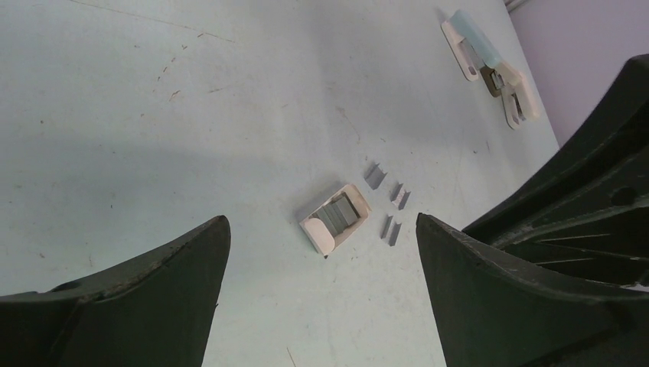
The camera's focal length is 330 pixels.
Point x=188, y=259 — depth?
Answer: 105 millimetres.
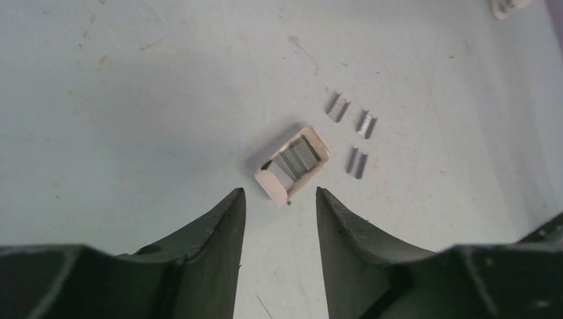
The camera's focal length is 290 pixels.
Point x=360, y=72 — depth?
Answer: 285 millimetres.
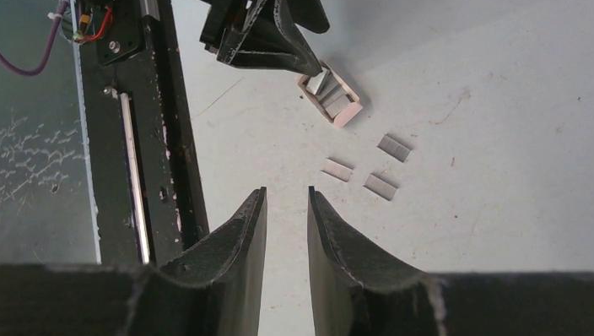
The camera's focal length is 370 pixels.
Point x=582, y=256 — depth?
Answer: 263 millimetres.
